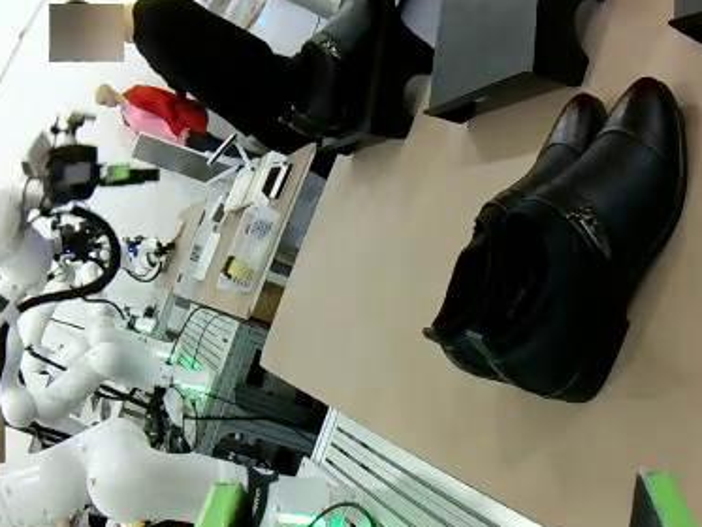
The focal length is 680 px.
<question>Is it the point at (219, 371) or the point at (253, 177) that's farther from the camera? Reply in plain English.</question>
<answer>The point at (253, 177) sits farther back.</answer>
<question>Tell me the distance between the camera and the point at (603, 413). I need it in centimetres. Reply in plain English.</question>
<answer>About 45.7 cm from the camera.</answer>
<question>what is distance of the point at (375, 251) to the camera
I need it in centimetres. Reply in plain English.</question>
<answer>95.2 cm.</answer>
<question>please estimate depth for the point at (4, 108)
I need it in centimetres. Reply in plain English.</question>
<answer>The depth is 393.9 cm.</answer>
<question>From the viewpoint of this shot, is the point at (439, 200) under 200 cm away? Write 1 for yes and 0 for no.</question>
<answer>1</answer>
